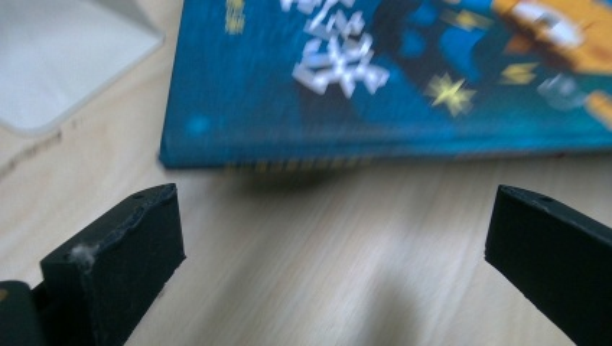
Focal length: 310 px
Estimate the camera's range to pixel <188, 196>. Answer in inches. about 5.3 inches
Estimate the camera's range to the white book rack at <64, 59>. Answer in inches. about 6.5 inches
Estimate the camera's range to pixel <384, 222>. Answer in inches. about 5.4 inches
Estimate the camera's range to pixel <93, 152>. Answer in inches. about 5.5 inches
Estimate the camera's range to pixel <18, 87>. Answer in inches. about 6.0 inches
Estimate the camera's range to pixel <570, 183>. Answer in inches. about 6.2 inches
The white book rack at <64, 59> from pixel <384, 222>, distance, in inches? about 7.2 inches
